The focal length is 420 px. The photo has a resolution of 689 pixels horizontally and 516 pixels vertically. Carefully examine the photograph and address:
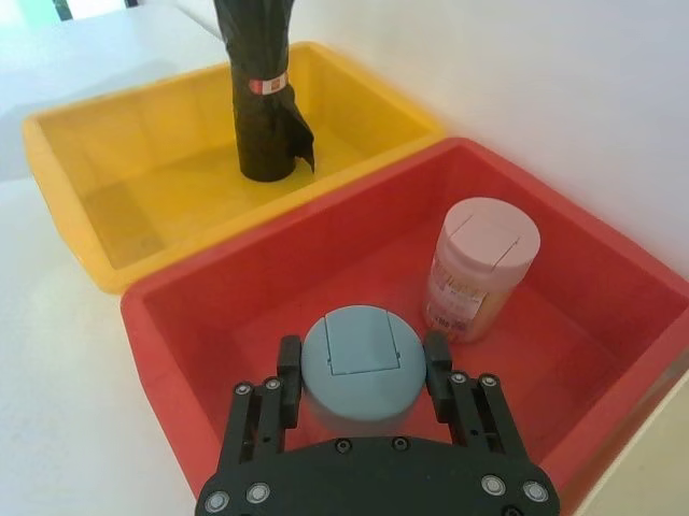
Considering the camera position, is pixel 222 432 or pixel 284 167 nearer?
pixel 222 432

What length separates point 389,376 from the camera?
166 mm

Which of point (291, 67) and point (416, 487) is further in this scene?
point (291, 67)

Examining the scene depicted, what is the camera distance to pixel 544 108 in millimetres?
265

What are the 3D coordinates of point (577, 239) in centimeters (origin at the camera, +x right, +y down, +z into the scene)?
(13.7, -1.1, 24.9)

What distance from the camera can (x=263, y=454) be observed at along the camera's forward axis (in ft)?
0.406

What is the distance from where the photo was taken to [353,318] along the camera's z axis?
180 mm

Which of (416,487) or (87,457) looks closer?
(416,487)

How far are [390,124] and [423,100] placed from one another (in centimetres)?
3.4

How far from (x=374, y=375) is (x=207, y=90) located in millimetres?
281

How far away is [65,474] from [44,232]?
182 millimetres

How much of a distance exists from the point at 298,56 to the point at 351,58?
0.155 ft

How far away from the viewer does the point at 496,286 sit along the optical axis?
0.705ft

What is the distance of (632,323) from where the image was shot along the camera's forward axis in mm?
240

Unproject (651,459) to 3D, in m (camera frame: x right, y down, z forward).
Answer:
(0.164, 0.109, 0.225)

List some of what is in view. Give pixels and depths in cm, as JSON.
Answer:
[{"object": "blue-lidded jar", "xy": [357, 344], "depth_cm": 17.3}, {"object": "pink jar", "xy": [479, 270], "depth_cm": 20.9}, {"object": "flapped black roll", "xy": [264, 108], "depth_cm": 29.9}]

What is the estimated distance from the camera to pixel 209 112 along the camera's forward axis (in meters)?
0.352

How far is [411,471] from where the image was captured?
0.341 feet
